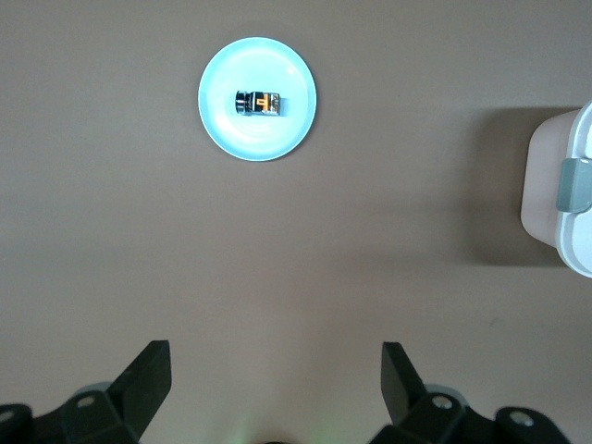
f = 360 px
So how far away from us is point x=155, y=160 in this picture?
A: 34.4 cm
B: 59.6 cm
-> B
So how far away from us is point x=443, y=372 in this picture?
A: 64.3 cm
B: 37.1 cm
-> A
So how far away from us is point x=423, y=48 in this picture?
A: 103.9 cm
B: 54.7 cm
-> B
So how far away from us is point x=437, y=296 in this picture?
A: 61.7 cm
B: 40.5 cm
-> A
